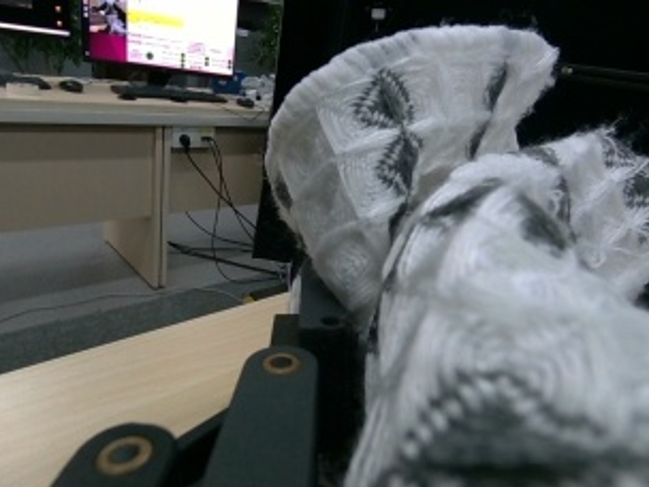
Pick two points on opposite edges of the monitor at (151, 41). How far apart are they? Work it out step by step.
Physical size ≈ 57.5 cm
Endpoints: (84, 41), (233, 41)
Size in the image = 233 - 84 = 149 px
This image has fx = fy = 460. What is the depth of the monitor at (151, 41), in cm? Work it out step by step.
Depth = focal length × physical size / size in the image = 460 × 57.5 / 149 = 177.5 cm
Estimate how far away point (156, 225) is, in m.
1.785
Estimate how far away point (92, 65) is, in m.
1.797
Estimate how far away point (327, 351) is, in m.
0.091
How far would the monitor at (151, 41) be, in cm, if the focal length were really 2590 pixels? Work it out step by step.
Depth = focal length × physical size / size in the image = 2590 × 57.5 / 149 = 999.5 cm
